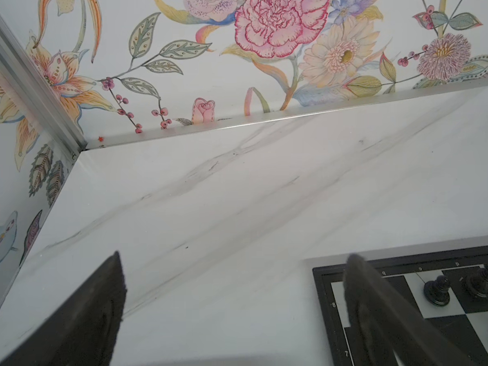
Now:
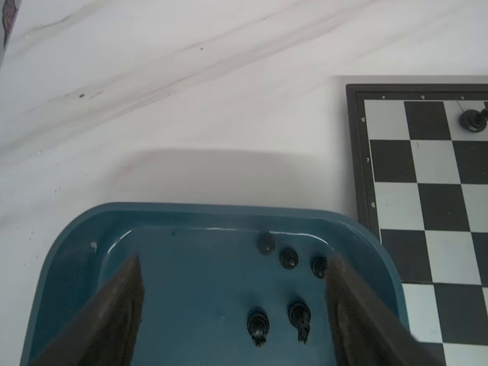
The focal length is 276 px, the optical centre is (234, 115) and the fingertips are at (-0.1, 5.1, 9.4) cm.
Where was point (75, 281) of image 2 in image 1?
out of view
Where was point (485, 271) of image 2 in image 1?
out of view
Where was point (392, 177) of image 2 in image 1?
out of view
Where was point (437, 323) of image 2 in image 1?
out of view
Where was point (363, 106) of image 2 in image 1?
[331, 289]
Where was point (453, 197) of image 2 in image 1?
out of view
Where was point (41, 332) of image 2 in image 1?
out of view
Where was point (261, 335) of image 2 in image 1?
out of view
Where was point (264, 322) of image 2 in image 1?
out of view
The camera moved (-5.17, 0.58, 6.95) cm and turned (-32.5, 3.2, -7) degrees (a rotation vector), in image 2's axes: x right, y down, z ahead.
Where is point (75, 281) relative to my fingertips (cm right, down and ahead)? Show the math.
Match in image 1: out of view, so can't triangulate
Depth by eye ≈ 21.9 cm
Right of the camera ≈ -12.6 cm
Down from the camera ≈ 12.3 cm
Offset = (right, down, depth) - fingertips = (-12.6, 12.3, 21.9) - (-0.1, 5.1, 9.4) = (-12.5, 7.2, 12.5) cm
Is that point where the fingertips would close? no
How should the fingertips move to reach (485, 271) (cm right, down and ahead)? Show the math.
Match in image 1: out of view, so can't triangulate
Depth by eye ≈ 21.4 cm
Right of the camera ≈ 19.5 cm
Down from the camera ≈ 11.4 cm
Offset = (right, down, depth) - fingertips = (19.5, 11.4, 21.4) - (-0.1, 5.1, 9.4) = (19.6, 6.3, 12.0) cm
Is that point where the fingertips would close? no
